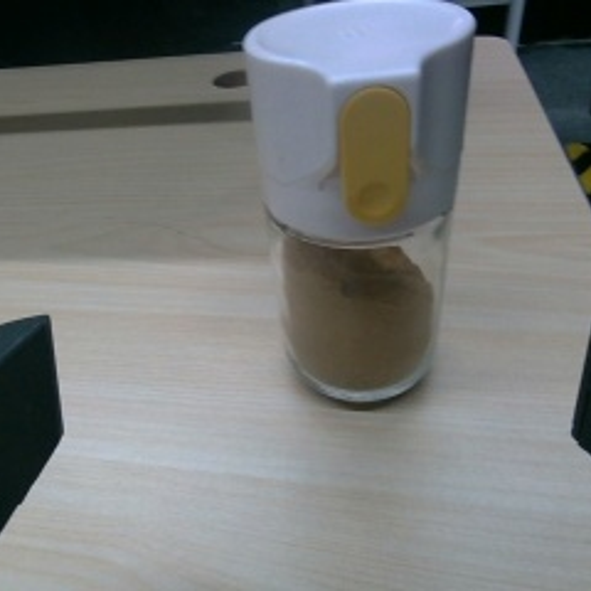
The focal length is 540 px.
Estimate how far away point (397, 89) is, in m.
0.099
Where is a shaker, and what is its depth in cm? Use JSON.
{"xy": [358, 62], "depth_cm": 10.2}
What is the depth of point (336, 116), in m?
0.104
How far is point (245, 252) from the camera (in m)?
0.260
